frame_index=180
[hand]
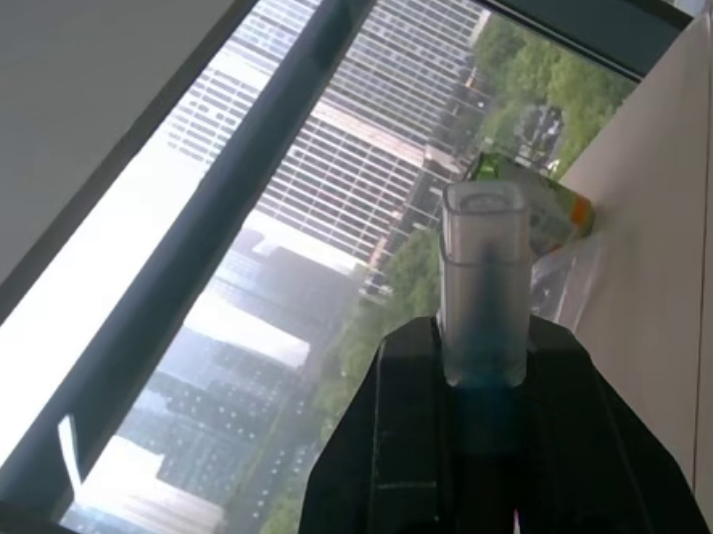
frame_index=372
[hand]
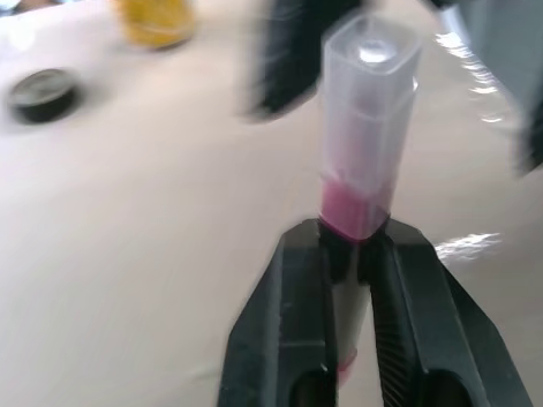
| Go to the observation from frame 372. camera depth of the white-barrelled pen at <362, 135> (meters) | 0.069 |
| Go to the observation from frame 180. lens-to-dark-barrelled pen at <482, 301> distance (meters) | 0.073 |
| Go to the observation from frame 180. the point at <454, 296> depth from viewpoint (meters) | 0.075 |
